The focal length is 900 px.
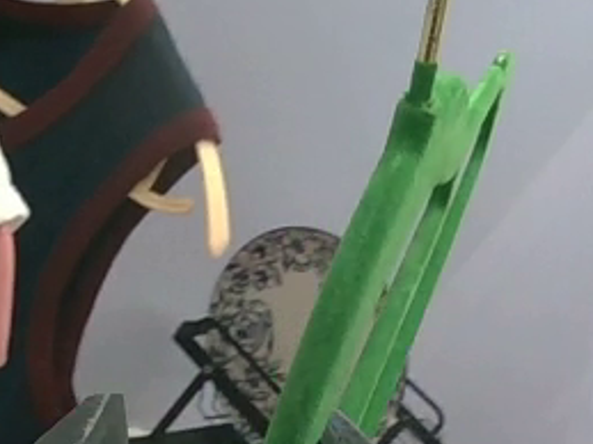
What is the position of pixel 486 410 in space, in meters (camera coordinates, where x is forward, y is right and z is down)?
(1.077, 0.226, 0.226)

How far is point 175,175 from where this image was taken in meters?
0.52

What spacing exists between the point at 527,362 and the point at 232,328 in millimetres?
402

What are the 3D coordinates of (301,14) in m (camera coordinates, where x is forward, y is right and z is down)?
(0.890, 0.002, -0.197)

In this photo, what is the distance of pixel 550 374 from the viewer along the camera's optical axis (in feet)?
3.38

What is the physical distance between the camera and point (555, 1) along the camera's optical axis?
1.00m

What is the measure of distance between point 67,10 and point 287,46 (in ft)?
1.30

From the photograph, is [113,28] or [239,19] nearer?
[113,28]

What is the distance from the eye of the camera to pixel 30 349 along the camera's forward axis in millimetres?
555

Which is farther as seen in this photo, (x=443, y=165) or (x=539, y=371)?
(x=539, y=371)

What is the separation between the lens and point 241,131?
0.93 metres

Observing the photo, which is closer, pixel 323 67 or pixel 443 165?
pixel 443 165

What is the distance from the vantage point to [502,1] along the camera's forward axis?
3.207 feet

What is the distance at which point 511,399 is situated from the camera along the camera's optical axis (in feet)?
3.47

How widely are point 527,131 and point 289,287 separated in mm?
429

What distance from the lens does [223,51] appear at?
87.3cm

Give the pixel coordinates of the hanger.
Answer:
(369, 333)

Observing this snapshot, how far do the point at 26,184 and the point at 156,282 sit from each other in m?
0.49
